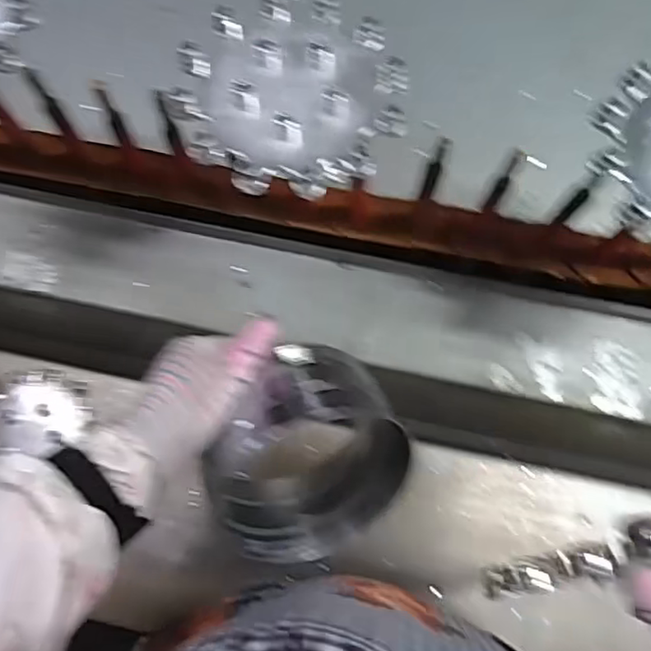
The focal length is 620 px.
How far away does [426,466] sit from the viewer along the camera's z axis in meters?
0.708

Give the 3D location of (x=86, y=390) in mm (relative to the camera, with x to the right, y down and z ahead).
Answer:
(-275, 74, 701)

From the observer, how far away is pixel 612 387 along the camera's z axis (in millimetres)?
535

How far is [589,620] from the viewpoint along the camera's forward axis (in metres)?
0.651

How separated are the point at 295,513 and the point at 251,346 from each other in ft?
0.505

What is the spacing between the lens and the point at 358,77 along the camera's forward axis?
0.413 metres

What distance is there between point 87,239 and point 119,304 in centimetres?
7.0

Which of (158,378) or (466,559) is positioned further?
(466,559)

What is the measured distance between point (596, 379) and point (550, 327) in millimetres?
57

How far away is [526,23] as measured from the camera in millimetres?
707

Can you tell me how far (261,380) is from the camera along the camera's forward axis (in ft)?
1.482

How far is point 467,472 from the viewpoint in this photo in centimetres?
70.0

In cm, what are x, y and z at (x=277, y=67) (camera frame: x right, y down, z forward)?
(-3.3, -17.5, 41.1)

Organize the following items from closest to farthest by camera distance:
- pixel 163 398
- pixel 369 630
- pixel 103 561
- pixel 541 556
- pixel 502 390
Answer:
pixel 369 630 → pixel 103 561 → pixel 163 398 → pixel 502 390 → pixel 541 556

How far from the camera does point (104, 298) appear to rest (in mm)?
553

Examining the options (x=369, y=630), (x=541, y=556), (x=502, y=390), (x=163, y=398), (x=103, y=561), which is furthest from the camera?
(x=541, y=556)

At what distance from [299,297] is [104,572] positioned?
11.08 inches

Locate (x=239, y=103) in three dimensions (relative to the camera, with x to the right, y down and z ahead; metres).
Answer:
(-0.057, -0.145, 0.396)

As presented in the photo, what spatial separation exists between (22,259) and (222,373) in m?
0.251

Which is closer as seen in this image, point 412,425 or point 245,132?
point 245,132

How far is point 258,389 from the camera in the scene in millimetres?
449

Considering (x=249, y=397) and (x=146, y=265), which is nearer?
(x=249, y=397)

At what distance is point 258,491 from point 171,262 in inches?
8.57
